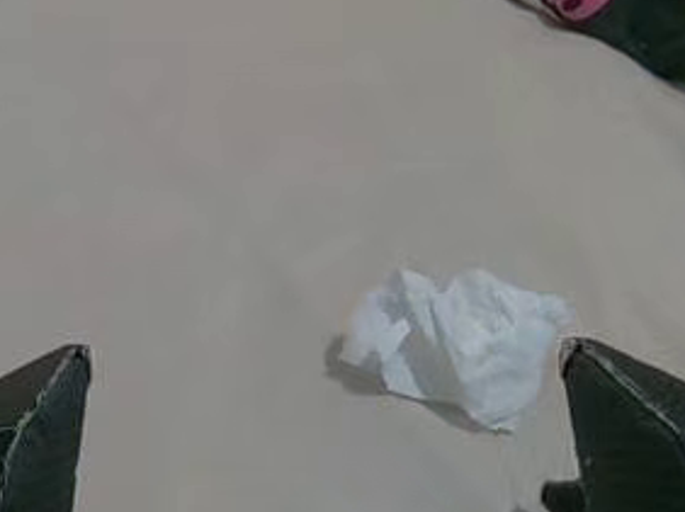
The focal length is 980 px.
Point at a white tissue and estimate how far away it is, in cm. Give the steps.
Position in the image: (470, 343)
Edges: (362, 303), (542, 369)
Size in pixels = √((542 - 362)² + (369 - 303)²) = 192 px
Real size ≈ 5.7 cm
Depth = focal length · real size / size in pixels = 980 · 5.7 / 192 = 29.1 cm
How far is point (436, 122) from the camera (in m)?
0.451
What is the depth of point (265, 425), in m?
0.269
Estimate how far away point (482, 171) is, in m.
0.416
